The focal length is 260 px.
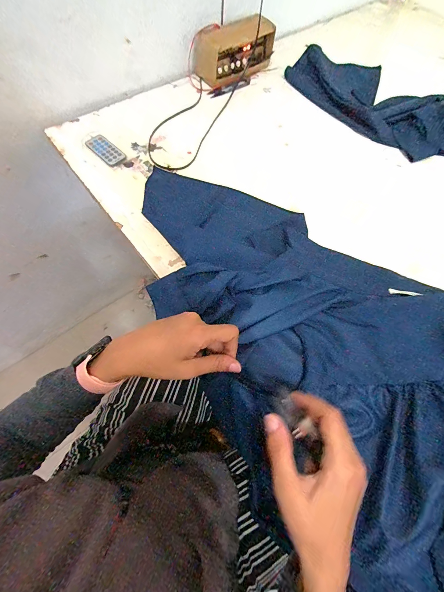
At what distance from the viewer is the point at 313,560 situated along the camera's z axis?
0.215 m

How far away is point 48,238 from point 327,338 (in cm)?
78.3

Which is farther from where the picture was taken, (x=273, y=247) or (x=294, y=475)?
(x=273, y=247)

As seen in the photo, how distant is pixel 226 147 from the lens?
54.9 cm

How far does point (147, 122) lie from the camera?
1.785 ft

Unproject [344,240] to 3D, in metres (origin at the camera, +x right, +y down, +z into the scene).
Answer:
(0.218, -0.099, 0.466)

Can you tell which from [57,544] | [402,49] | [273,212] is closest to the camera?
[57,544]

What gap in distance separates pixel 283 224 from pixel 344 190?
161 millimetres

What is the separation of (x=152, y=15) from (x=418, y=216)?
2.137 ft

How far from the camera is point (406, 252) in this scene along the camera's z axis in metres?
0.464

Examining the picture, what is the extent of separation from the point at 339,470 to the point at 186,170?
0.527 meters

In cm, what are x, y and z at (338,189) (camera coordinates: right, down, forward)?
(22.8, -20.8, 51.2)

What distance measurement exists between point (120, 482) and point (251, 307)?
0.304 meters

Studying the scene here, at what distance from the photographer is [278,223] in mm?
463

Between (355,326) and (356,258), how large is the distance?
5.05 inches

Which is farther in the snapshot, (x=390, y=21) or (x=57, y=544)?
(x=390, y=21)

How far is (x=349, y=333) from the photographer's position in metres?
0.378

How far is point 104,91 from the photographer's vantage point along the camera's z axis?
57.2cm

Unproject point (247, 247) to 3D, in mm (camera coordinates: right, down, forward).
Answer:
(40, -78, 419)

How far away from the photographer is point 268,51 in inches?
24.59

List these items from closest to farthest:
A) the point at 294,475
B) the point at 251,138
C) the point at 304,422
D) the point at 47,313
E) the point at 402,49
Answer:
the point at 294,475 < the point at 304,422 < the point at 251,138 < the point at 402,49 < the point at 47,313

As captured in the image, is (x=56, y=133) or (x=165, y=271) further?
(x=56, y=133)

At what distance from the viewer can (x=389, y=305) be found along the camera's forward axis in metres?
0.393
